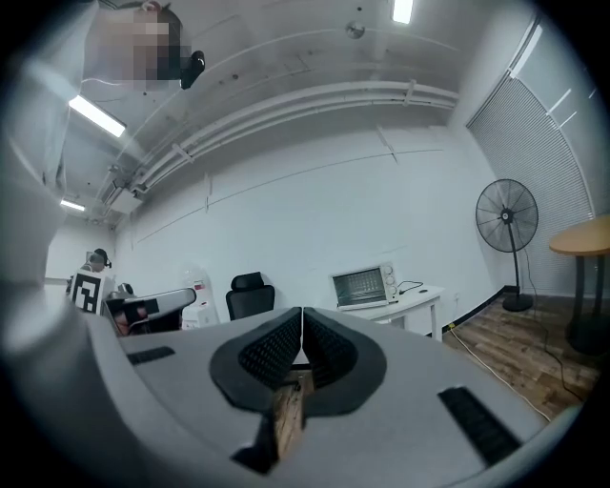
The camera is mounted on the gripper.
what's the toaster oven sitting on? a white desk
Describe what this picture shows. A fisheye view past a gripper's dark jaws into a white-walled room with furniture and appliances along the far side, and a person with a blurred face at upper left.
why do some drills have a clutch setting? It limits the torque so screws aren't overdriven or stripped.
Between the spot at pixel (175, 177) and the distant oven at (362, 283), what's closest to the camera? distant oven at (362, 283)
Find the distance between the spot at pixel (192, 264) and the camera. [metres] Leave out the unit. 1.67
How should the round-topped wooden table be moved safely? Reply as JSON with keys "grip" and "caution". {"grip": "hold the central support below the top, with a second hand steadying the rim", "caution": "keep it upright and clear of the cable on the floor"}
